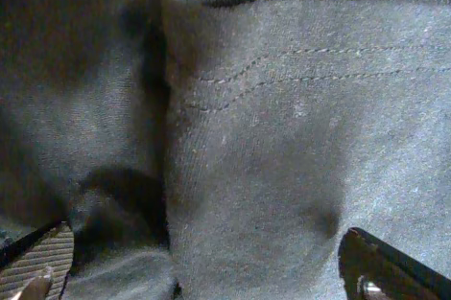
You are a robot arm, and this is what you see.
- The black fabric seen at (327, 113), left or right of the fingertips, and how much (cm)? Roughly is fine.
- right: 4 cm
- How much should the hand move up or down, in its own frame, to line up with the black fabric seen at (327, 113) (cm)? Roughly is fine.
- up: 4 cm
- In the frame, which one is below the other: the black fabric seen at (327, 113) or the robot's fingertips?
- the robot's fingertips
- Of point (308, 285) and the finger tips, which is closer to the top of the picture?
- the finger tips
